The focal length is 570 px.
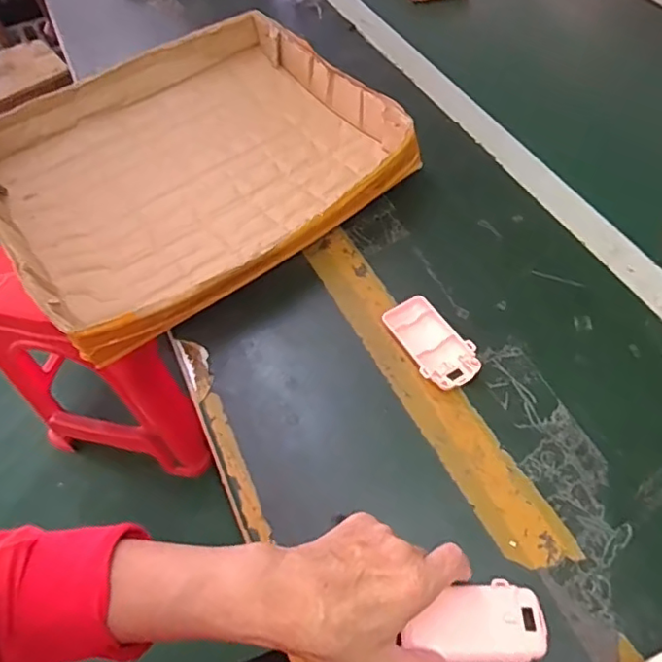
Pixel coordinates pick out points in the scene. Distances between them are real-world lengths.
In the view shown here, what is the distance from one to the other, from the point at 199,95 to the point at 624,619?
0.705m

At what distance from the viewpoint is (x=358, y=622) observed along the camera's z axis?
32.3 centimetres

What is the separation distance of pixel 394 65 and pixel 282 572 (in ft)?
2.147

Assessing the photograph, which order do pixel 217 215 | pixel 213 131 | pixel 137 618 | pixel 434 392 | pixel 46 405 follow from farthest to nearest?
pixel 46 405 > pixel 213 131 > pixel 217 215 > pixel 434 392 > pixel 137 618

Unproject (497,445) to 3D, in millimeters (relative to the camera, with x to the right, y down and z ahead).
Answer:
(133, 90, 455)

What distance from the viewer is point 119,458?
1.356 meters

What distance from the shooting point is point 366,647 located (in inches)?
12.70

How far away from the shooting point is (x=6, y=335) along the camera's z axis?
0.976m

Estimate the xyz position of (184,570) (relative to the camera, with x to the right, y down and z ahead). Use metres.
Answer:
(-0.081, 0.132, 0.331)

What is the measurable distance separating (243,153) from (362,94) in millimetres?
153

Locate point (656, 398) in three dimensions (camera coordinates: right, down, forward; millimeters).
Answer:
(268, 54, 460)

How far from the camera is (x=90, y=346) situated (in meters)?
0.496

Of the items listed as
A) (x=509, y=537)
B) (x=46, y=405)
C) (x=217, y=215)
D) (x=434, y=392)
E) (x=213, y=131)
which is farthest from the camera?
(x=46, y=405)

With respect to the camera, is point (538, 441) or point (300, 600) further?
point (538, 441)

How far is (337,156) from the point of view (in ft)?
2.162

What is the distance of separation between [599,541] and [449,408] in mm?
144

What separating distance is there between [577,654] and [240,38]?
0.745 meters

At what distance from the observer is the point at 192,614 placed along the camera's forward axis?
1.044 ft

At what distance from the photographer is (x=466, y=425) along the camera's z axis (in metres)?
0.465

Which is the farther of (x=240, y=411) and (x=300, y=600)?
(x=240, y=411)

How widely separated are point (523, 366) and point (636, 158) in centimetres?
65.0

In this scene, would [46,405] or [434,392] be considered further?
[46,405]

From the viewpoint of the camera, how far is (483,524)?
42.4cm
